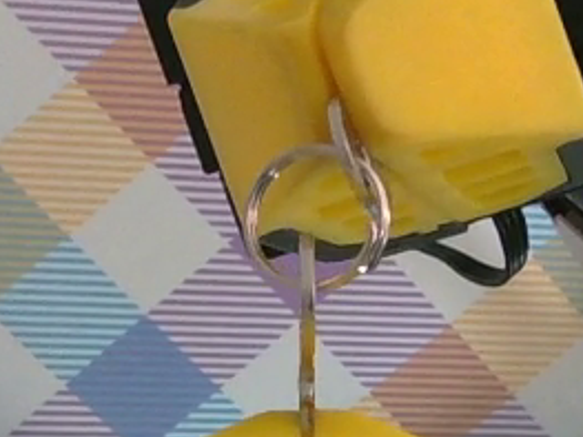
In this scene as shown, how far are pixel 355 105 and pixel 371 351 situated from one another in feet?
2.154

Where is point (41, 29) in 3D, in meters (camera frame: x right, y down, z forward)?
(-0.186, -0.140, 0.637)

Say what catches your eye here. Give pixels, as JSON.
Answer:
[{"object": "key ring", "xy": [311, 240]}]

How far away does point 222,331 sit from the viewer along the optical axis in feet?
2.346

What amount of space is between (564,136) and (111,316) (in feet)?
2.082

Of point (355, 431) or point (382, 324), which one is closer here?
point (355, 431)

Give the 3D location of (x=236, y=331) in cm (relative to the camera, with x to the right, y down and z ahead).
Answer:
(-4.5, 9.0, 71.6)

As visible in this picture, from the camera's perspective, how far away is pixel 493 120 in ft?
0.307

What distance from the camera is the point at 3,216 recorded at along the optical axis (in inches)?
26.54

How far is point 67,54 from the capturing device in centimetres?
64.4

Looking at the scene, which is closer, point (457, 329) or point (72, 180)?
point (72, 180)

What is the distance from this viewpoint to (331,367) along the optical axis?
732 mm

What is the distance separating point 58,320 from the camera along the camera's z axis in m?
0.701

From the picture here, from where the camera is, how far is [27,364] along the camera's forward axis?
708mm

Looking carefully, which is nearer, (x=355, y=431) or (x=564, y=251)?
(x=355, y=431)

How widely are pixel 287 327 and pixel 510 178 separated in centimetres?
62.1

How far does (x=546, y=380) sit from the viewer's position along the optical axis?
0.752m

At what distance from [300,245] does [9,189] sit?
1.956 ft
